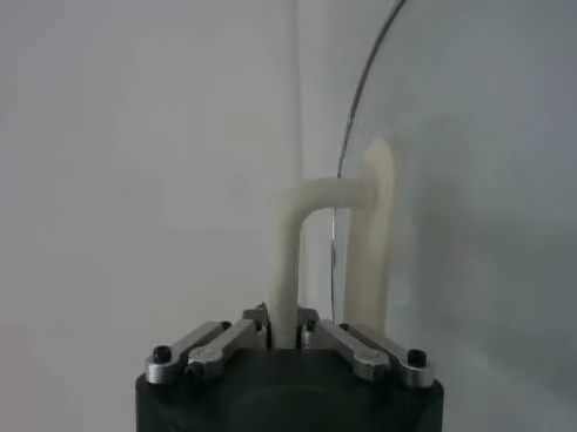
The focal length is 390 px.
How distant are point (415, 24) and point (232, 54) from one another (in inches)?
10.94

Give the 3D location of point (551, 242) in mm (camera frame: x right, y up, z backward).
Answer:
(97, -10, -150)

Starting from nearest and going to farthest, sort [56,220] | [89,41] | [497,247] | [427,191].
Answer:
[497,247], [427,191], [89,41], [56,220]

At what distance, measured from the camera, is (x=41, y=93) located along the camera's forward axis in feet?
1.431

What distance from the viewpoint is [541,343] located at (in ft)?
0.519

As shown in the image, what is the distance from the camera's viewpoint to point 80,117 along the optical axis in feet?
1.468

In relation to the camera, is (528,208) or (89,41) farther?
(89,41)

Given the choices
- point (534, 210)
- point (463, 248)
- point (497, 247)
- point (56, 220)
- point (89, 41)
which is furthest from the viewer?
point (56, 220)

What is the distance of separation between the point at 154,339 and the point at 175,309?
0.182ft

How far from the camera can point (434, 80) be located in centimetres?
21.2

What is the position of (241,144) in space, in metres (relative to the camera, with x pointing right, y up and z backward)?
(-0.059, 0.087, -0.477)

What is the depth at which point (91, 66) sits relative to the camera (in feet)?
1.433

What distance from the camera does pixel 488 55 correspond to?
0.174 meters

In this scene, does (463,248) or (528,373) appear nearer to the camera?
(528,373)

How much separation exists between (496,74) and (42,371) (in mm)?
618

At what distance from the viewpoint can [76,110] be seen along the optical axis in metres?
0.445

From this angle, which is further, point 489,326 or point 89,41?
point 89,41

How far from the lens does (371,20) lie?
11.14 inches

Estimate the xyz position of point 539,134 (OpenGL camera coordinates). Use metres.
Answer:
(0.093, 0.030, -0.151)

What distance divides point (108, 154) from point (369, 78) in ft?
1.076

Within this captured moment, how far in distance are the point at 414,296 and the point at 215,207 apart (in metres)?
0.300

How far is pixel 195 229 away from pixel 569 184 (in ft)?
1.363

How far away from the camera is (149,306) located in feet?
1.672
